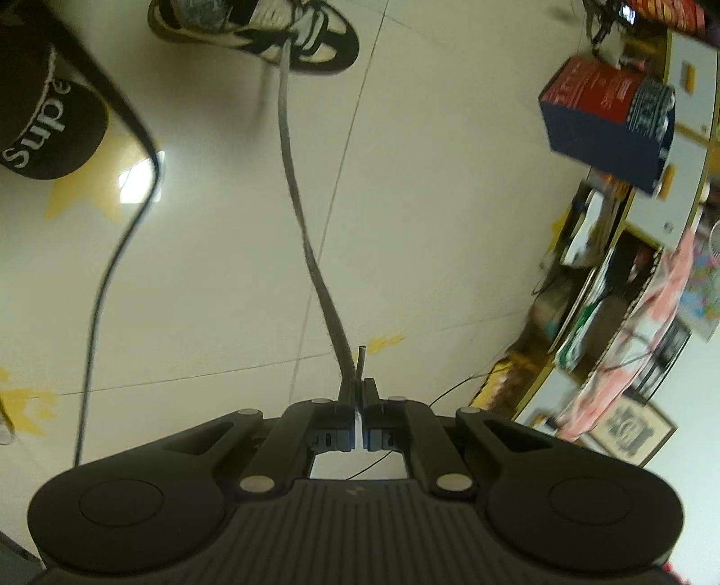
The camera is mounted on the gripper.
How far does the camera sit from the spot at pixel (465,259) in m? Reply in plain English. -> 0.727 m, roughly.
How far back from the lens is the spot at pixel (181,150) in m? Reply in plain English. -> Roughly 0.309 m from the viewpoint.
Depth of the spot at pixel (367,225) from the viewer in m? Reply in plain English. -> Depth: 0.521 m.
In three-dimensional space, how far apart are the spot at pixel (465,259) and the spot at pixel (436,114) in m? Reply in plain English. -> They're about 0.353 m apart.
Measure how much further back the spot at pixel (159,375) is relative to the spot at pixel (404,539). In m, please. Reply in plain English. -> 0.413 m more distance.
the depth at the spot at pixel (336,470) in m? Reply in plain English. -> Roughly 1.024 m.
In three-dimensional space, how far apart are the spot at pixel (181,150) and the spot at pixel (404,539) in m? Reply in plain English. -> They're about 0.395 m apart.
